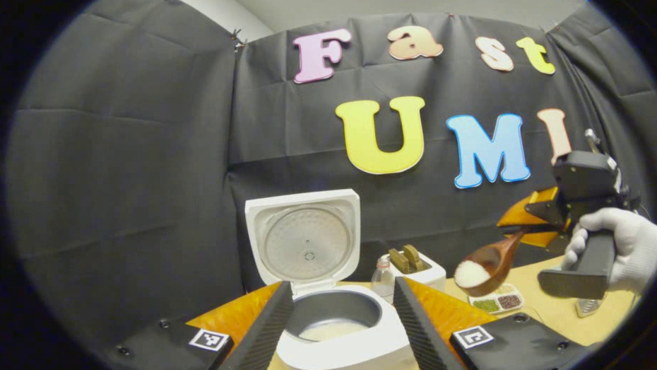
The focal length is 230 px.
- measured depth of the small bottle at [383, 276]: 0.538 m
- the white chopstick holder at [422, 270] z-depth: 0.555 m
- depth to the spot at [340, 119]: 0.886 m
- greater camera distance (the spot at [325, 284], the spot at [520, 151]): the spot at [520, 151]
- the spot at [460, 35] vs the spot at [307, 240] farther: the spot at [460, 35]
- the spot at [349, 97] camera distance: 0.878 m
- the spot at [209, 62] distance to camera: 0.843 m
